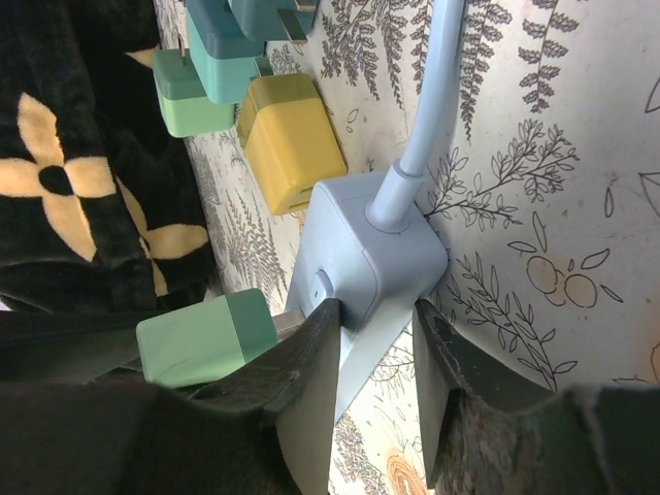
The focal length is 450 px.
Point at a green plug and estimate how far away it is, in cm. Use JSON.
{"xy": [198, 340], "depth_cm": 15.5}
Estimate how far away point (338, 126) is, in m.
0.17
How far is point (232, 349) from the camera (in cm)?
15.6
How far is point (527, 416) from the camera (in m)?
0.04
